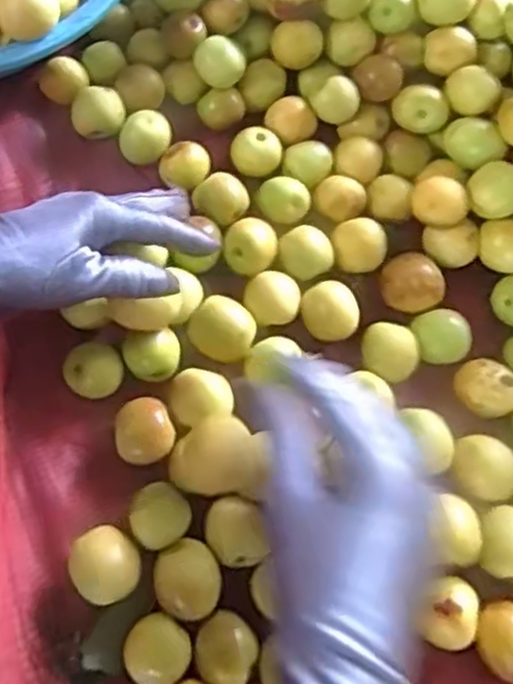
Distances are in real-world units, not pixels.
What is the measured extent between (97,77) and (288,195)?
157 millimetres

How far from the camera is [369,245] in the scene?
0.47 metres

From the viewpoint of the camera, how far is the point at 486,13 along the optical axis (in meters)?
0.48

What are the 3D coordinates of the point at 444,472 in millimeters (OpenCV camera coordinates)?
(96, 62, 454)

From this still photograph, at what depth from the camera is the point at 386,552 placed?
31.4cm

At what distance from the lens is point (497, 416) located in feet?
1.54

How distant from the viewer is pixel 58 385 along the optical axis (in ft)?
1.41

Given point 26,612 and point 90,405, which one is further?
point 90,405

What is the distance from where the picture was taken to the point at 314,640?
1.004 ft

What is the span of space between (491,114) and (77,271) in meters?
0.30

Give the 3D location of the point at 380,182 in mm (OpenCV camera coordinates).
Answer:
(80, -109, 493)

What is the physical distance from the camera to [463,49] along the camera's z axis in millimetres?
479

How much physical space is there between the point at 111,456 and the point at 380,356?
165 millimetres

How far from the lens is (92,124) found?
0.46 metres

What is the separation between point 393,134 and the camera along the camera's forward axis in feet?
1.67

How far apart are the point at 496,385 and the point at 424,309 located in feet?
0.18

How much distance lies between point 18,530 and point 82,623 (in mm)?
55

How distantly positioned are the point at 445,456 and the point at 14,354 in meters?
0.24

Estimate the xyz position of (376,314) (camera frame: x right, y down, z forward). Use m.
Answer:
(0.070, -0.023, 0.477)

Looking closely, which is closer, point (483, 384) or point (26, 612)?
point (26, 612)
